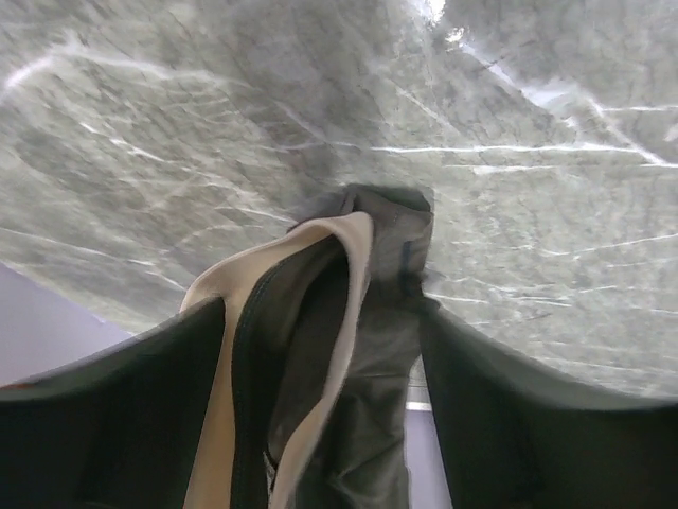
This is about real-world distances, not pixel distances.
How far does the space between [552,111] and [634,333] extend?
22.6 cm

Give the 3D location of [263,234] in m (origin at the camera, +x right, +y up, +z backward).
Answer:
(-0.048, 0.014, -0.268)

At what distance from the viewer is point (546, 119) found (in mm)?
168

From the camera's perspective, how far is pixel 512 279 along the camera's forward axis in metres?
0.270

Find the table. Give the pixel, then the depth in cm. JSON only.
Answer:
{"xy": [212, 106], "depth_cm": 18.8}

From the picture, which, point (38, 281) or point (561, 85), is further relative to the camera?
point (38, 281)

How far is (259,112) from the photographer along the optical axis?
0.614 feet

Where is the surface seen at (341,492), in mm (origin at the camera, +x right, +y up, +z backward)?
(2, -120, -211)

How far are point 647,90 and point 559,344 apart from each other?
0.785 feet

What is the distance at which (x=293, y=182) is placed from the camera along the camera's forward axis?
223 mm

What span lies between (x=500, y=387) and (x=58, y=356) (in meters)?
0.470

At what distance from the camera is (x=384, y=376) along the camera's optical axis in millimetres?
240

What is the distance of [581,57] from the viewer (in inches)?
5.72

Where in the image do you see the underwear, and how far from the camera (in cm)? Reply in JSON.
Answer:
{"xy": [381, 244], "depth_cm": 22.8}

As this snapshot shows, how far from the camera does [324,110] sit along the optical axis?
0.181 m

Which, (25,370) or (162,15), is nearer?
(162,15)

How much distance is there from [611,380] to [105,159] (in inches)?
17.81

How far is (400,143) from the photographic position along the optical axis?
0.190 meters

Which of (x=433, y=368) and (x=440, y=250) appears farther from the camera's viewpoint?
(x=440, y=250)
